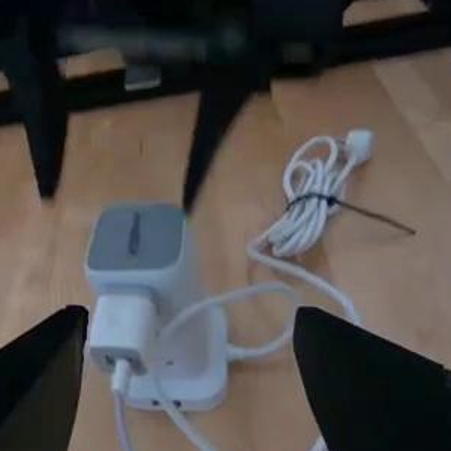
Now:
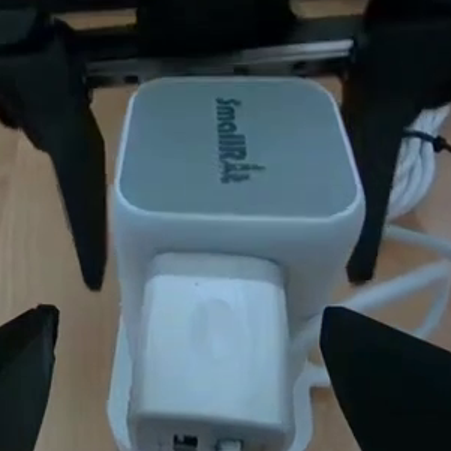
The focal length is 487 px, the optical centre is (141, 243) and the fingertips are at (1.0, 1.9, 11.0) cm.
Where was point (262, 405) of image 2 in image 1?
[133, 341]
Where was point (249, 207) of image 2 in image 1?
[137, 265]
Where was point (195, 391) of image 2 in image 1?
[109, 338]
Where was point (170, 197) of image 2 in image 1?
[105, 266]
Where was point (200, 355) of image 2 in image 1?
[113, 328]
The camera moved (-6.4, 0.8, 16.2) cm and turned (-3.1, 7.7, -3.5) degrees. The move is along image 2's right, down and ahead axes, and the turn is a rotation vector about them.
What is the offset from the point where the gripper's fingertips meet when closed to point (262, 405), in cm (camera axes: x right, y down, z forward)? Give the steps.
In image 1: (133, 341)
Lens distortion: small
With the camera's turn undone = (133, 341) rotated by (3.1, -7.7, 3.5) degrees = (62, 312)
Disparity in x = 62 - 262 = -200 px
Pixels from centre = 62 - 141 = -79 px
Depth = (focal length * move right - pixels from centre * move ahead) / disparity = (487 * (-6.4) - (-79) * 16.2) / (-200) = (-3116.8 - (-1279.8)) / (-200) = -1837 / (-200) = 9.2 cm
Right of the camera = (x - centre x) * depth / focal length = (262 - 141) * 9.2 / 487 = 2.3 cm
Down from the camera = (y - centre y) * depth / focal length = (405 - 243) * 9.2 / 487 = 3.1 cm
From the fingertips = (right, down, depth) - fingertips = (2.3, 3.1, 9.2) - (1.0, 1.9, 11.0) = (1.3, 1.2, -1.8) cm
Between the fingers? yes
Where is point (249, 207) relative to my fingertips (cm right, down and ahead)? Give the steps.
In image 1: (137, 265)
Lens distortion: small
With the camera's turn undone = (137, 265) rotated by (3.1, -7.7, 3.5) degrees = (71, 236)
Disparity in x = 71 - 249 = -178 px
Pixels from centre = 71 - 141 = -70 px
Depth = (focal length * move right - pixels from centre * move ahead) / disparity = (487 * (-6.4) - (-70) * 16.2) / (-178) = (-3116.8 - (-1134)) / (-178) = -1982.8 / (-178) = 11.1 cm
Right of the camera = (x - centre x) * depth / focal length = (249 - 141) * 11.1 / 487 = 2.5 cm
Down from the camera = (y - centre y) * depth / focal length = (207 - 243) * 11.1 / 487 = -0.8 cm
From the fingertips = (right, down, depth) - fingertips = (2.5, -0.8, 11.1) - (1.0, 1.9, 11.0) = (1.5, -2.7, 0.1) cm
Between the fingers? no
